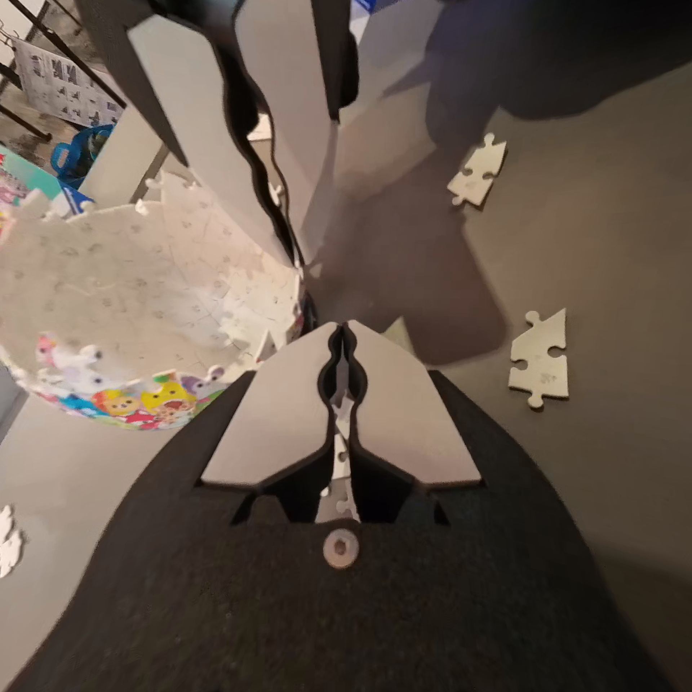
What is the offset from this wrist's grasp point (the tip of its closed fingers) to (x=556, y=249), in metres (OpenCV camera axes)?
(0.107, -0.039, 0.003)

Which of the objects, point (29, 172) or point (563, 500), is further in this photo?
point (29, 172)

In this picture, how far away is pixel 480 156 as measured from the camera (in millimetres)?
173

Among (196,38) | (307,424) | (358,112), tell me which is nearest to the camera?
(307,424)

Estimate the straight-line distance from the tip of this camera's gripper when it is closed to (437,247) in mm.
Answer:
80

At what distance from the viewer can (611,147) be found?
5.78 inches

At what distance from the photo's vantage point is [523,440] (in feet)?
0.43

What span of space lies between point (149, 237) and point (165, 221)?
1.4cm

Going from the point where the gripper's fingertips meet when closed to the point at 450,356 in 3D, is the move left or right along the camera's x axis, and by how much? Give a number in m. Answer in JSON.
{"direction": "right", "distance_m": 0.057}

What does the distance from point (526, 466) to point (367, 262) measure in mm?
151

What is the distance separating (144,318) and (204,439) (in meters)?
0.15

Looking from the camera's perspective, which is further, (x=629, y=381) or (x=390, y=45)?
(x=390, y=45)

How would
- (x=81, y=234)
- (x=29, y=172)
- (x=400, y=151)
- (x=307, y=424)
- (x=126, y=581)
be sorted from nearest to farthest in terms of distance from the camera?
(x=126, y=581), (x=307, y=424), (x=81, y=234), (x=400, y=151), (x=29, y=172)

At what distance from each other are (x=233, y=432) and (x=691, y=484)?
163 mm

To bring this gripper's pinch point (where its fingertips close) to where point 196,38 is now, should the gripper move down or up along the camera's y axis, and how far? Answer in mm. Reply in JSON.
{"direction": "up", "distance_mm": 94}

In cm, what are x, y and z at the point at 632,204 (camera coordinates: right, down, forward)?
(13.5, -6.7, 13.7)

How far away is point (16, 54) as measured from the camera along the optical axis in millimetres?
1364

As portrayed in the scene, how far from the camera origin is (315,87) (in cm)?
10.1

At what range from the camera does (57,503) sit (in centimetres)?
26.0

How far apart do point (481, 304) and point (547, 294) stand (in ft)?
0.10

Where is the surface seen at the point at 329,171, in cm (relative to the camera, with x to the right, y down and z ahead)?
(-0.7, -6.9, 11.5)

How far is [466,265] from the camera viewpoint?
0.16 metres

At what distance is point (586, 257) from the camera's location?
0.458ft

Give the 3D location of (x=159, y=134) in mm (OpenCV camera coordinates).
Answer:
(-71, -80, 110)

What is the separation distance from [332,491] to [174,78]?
19.3 cm

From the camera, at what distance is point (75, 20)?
316.5 centimetres
